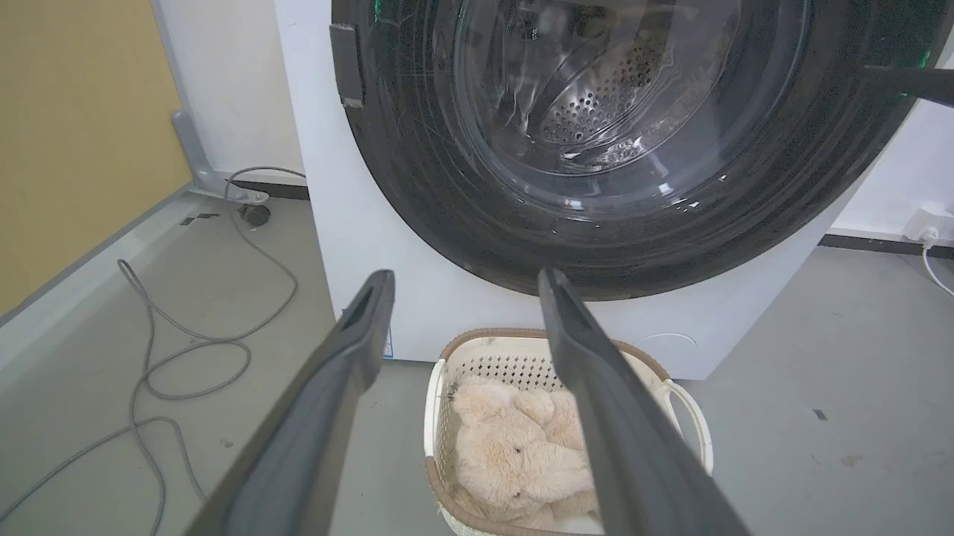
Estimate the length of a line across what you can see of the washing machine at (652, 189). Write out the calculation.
Actual span ≈ 55.2 cm
Endpoints: (308, 189), (853, 189)
Apparent span = 853 - 308 = 545 px
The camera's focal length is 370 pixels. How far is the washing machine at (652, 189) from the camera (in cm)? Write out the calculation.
Distance from the camera = focal length × actual span / apparent span = 370 × 55.2 / 545 = 37.5 cm
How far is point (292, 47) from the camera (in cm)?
31.3
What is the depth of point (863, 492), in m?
0.502
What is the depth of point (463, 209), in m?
0.385
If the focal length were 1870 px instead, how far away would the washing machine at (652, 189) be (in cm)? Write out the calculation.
Distance from the camera = focal length × actual span / apparent span = 1870 × 55.2 / 545 = 189.4 cm
